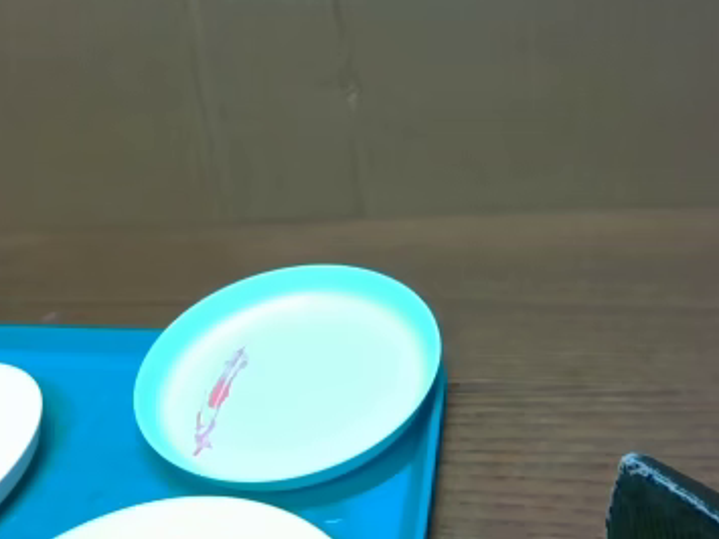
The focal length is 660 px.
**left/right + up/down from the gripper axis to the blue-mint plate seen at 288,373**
left by 4 millimeters, then down by 170 millimeters

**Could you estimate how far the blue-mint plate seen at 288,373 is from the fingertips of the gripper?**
~322 millimeters

